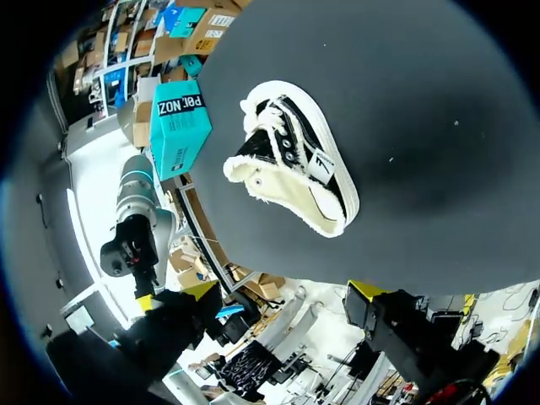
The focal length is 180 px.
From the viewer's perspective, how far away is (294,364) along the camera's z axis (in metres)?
2.719

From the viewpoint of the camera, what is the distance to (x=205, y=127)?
42.4 cm

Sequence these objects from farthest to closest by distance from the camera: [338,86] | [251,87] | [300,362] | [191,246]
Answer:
[300,362]
[191,246]
[251,87]
[338,86]

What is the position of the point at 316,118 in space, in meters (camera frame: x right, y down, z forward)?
(0.048, -0.133, 0.215)

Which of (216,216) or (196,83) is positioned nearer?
(196,83)

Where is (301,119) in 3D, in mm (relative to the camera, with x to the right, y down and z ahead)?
(27, -128, 211)

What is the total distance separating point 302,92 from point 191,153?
18.11 inches

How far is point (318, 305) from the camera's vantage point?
1.778 metres

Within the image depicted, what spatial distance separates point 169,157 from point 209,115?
18.3 centimetres

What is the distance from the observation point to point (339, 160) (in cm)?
22.8

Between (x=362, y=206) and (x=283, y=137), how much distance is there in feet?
0.478

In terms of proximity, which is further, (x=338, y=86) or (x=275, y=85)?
(x=275, y=85)

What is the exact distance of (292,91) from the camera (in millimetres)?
213

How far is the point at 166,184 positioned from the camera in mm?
1573

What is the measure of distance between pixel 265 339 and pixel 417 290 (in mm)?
1684

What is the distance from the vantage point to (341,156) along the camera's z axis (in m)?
0.232

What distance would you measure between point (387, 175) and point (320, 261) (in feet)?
0.731

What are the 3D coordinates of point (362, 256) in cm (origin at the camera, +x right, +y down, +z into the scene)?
(13.7, 7.0, 27.3)

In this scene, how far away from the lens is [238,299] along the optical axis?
2326 millimetres

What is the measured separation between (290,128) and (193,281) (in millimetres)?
1843

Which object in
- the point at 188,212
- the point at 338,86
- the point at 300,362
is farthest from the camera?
the point at 300,362

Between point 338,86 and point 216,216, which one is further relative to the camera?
point 216,216

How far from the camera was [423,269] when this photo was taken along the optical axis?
0.195 meters
